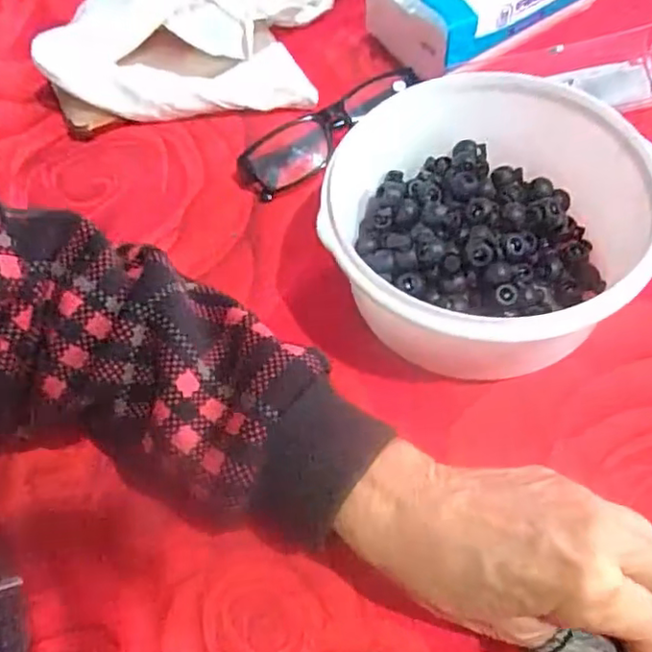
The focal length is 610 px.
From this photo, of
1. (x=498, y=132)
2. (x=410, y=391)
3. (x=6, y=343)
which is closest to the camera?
(x=6, y=343)

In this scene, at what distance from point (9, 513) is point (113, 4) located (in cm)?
36.1

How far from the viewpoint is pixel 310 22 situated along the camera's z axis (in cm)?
49.8

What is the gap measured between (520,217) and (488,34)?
0.17 metres

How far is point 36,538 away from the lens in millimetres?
303

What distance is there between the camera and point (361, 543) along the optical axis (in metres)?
0.22

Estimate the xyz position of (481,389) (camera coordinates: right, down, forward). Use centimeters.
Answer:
(8.5, 3.5, 32.6)

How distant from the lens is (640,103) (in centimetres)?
42.0

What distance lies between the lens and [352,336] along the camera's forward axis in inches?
14.05

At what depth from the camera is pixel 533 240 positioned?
0.35 metres

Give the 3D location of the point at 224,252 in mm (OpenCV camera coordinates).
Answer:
(-65, -46, 400)

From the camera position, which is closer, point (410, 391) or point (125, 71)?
point (410, 391)

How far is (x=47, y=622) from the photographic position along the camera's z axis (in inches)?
10.97

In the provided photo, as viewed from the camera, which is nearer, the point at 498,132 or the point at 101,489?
the point at 101,489

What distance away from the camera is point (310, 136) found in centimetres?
42.7

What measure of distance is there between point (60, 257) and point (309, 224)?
17.1 cm

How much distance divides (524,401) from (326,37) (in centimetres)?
33.4

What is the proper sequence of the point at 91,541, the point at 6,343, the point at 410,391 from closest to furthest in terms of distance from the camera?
the point at 6,343 → the point at 91,541 → the point at 410,391

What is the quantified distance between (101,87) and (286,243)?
0.18 m

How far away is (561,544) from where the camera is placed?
20.5 cm

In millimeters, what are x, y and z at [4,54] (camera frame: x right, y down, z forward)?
(-248, -209, 504)

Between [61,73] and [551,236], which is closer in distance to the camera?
[551,236]

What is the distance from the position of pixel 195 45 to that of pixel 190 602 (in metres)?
0.39
